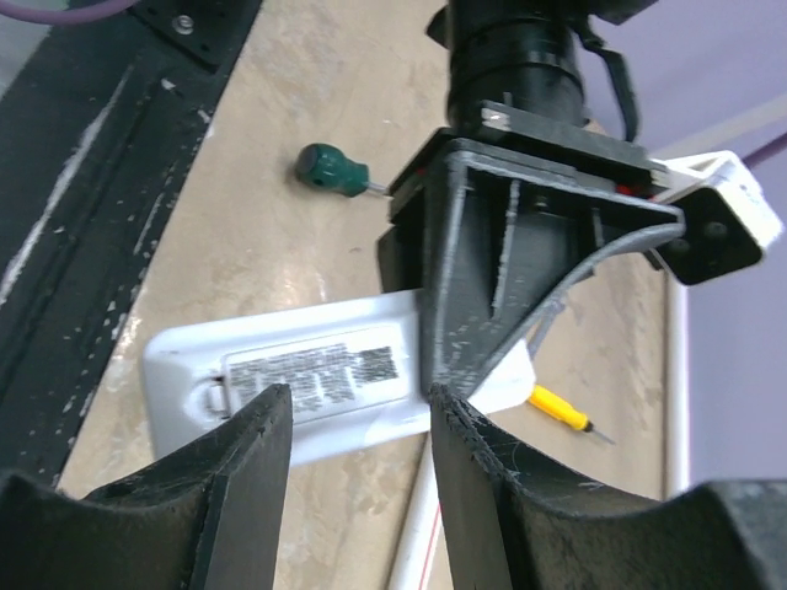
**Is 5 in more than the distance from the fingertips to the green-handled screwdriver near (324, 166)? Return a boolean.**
False

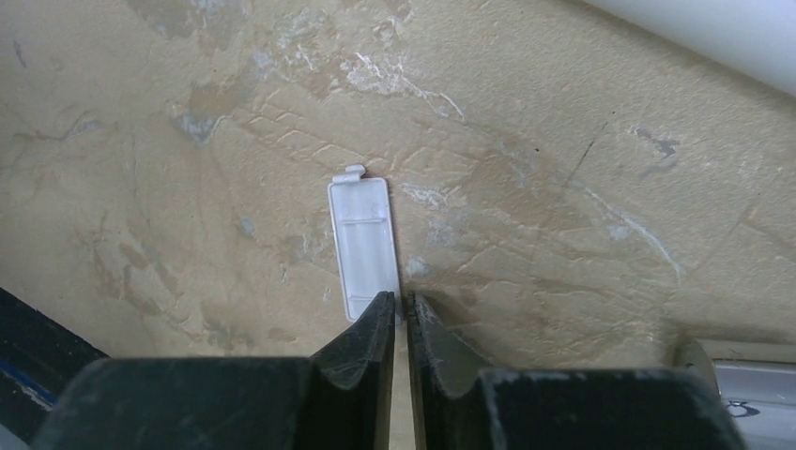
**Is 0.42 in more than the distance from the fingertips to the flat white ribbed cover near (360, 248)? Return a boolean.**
False

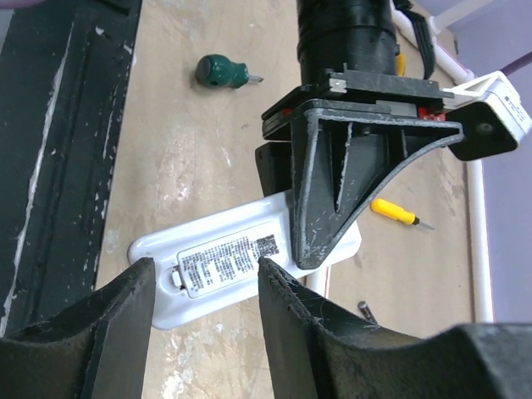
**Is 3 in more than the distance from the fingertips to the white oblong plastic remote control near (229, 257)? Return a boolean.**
True

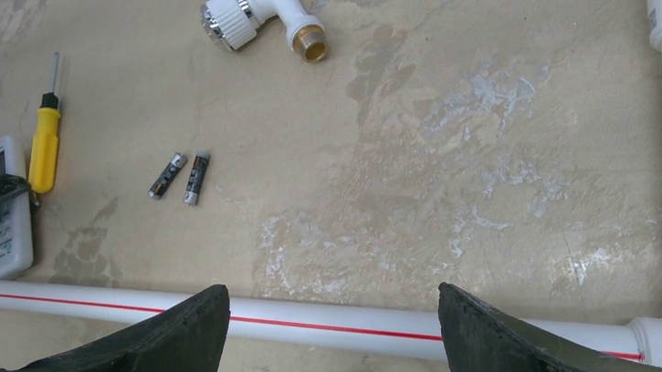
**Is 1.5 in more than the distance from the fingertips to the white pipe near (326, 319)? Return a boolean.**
False

